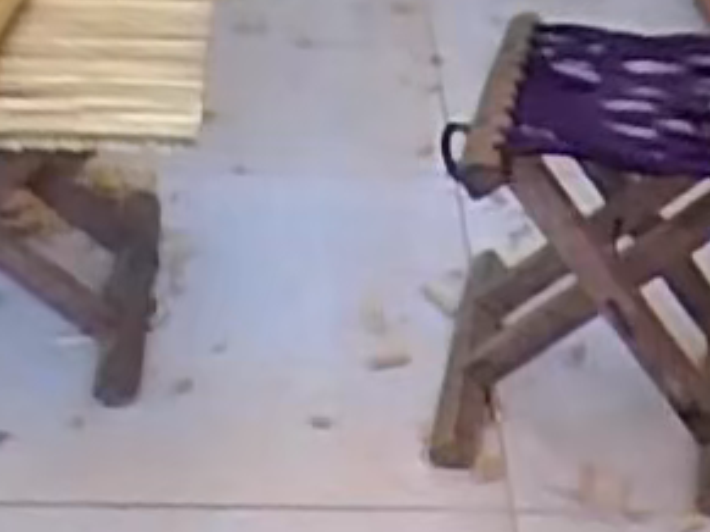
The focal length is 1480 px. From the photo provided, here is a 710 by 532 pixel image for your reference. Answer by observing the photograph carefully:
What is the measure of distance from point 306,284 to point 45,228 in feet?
0.800

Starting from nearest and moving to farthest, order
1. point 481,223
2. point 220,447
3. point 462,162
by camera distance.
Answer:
point 462,162 < point 220,447 < point 481,223

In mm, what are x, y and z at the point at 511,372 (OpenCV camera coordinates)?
(113, 77, 1082)

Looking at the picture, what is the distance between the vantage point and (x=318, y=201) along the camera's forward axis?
1.325 metres

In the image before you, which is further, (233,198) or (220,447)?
(233,198)

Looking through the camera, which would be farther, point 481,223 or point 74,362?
point 481,223

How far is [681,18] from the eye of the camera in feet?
5.694

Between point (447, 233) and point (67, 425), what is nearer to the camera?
point (67, 425)

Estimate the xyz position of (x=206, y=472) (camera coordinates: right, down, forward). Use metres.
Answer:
(-0.106, 0.147, 1.040)

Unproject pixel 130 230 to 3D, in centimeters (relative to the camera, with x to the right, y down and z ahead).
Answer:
(-19.0, -3.0, 124.5)

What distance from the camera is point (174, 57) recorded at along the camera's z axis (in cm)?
102.7

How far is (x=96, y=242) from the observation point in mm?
1209

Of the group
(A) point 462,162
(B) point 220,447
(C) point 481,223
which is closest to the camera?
(A) point 462,162

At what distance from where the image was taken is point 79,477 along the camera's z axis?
3.367 ft

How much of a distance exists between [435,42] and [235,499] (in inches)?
25.21

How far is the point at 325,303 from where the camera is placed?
3.885 feet

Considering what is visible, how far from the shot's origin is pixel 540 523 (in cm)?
100.7

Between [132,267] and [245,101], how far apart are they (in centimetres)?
28.7

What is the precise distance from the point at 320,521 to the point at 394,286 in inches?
10.45

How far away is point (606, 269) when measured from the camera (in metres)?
1.011

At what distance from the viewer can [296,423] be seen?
3.599 feet

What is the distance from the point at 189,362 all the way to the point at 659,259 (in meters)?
0.361

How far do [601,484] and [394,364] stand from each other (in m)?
0.203
